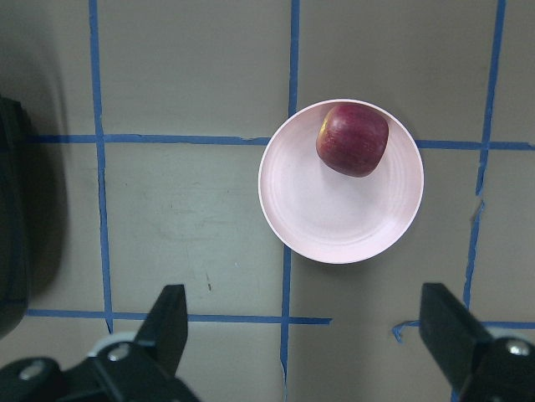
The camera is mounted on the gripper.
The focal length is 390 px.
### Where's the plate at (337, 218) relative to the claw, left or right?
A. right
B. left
A

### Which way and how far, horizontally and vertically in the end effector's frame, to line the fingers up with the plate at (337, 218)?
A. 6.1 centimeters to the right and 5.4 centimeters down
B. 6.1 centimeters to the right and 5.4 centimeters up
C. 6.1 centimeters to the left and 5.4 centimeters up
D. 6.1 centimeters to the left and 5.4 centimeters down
A

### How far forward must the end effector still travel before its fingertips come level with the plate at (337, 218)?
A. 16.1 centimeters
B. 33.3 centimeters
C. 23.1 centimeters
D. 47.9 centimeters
B

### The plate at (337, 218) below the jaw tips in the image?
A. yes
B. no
B

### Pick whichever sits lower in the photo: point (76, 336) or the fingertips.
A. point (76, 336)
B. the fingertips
A

